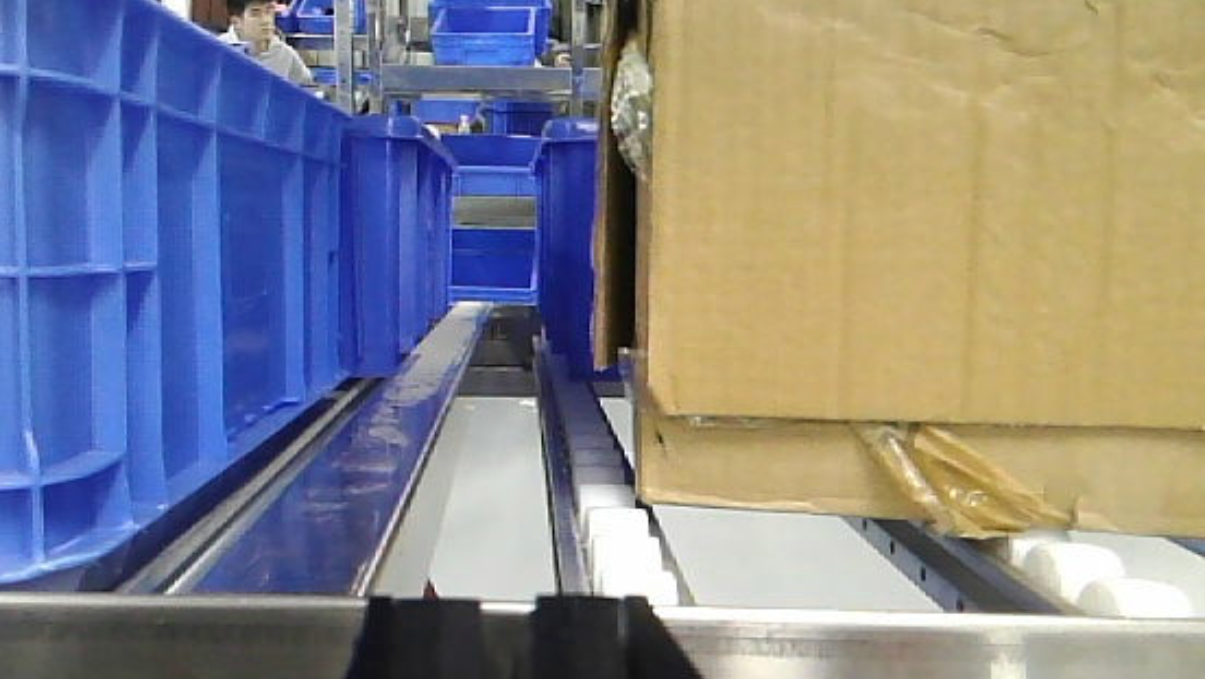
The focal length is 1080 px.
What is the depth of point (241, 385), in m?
0.456
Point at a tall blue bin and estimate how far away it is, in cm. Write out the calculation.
Location: (566, 167)
Edges: (566, 118), (566, 361)
Apparent size = 361 − 118 = 243 px
Physical size ≈ 16.3 cm
Distance from the camera = focal length × physical size ÷ apparent size = 1080 × 16.3 ÷ 243 = 72.4 cm
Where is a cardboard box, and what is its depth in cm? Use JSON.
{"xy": [915, 210], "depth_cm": 37.0}
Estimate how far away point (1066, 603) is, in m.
0.343
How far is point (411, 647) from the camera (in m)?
0.102
